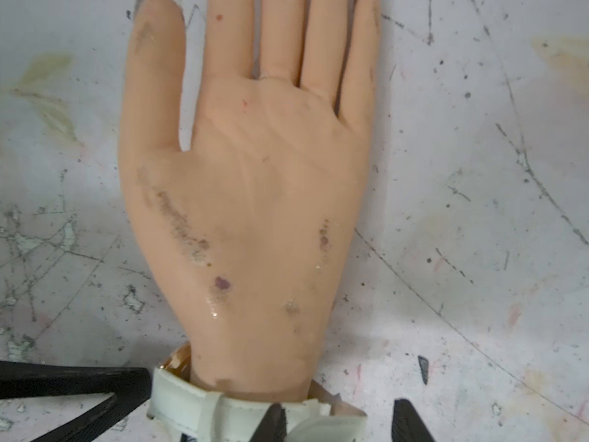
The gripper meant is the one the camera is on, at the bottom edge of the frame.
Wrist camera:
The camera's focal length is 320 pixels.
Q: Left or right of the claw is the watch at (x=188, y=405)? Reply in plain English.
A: It's left for the watch at (x=188, y=405).
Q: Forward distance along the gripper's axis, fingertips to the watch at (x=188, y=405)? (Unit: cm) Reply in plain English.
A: 1.2 centimeters forward.
